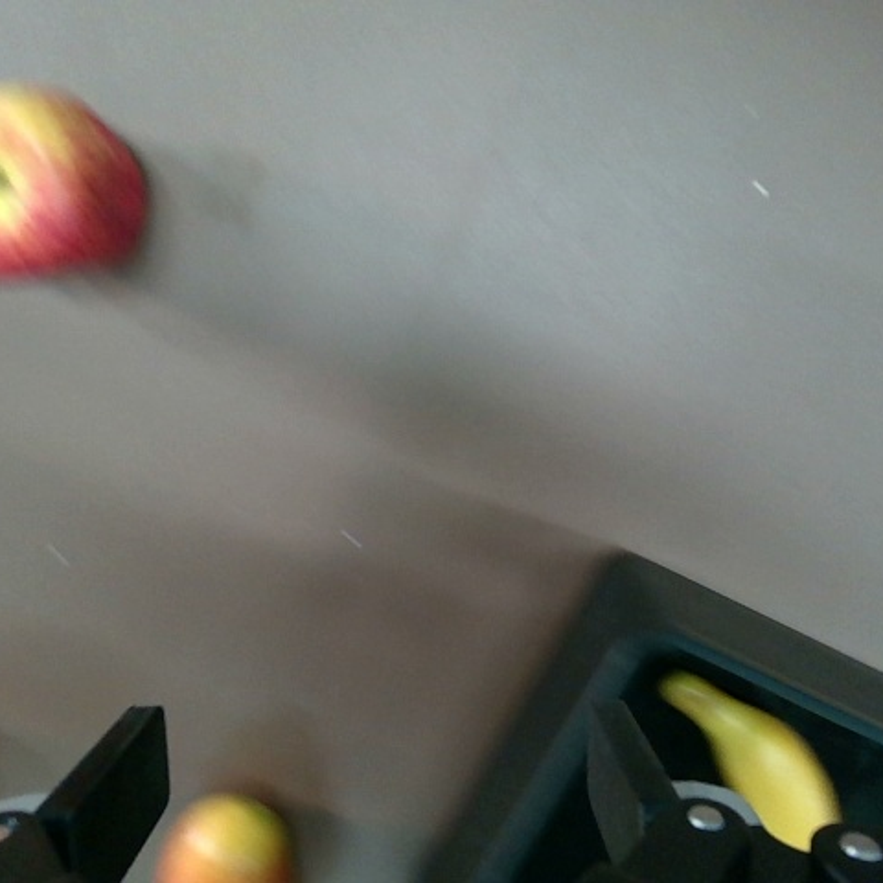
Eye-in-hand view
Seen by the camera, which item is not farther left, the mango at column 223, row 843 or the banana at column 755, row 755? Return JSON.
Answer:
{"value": "the banana"}
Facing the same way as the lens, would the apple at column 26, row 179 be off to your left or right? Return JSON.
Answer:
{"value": "left"}
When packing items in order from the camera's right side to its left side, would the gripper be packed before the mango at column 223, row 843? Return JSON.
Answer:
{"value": "yes"}
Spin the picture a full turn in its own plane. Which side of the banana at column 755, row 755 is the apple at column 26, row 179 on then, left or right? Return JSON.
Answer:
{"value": "left"}
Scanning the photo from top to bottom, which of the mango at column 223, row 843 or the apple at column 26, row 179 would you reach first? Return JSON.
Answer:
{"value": "the apple"}
